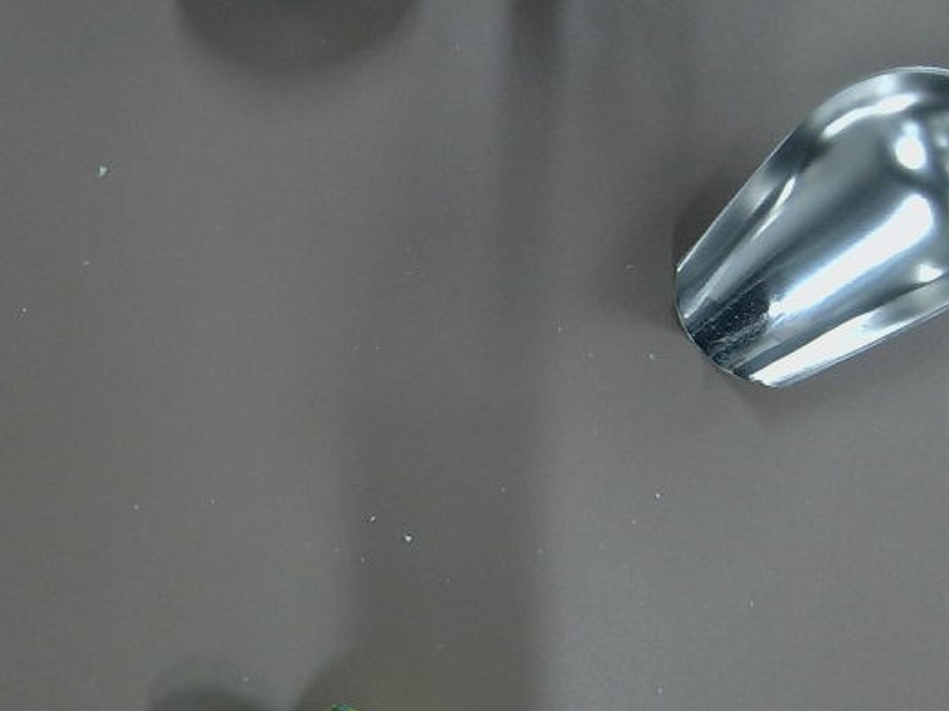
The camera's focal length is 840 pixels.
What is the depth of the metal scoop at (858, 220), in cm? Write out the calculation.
True size ≈ 9.6 cm
Edges: (806, 118), (912, 325)
Apparent size = sqrt((912 - 806)^2 + (325 - 118)^2) = 233 px
Distance = focal length * true size / apparent size = 840 * 9.6 / 233 = 34.6 cm
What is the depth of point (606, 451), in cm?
38.9
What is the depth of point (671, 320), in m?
0.387
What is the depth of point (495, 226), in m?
0.404
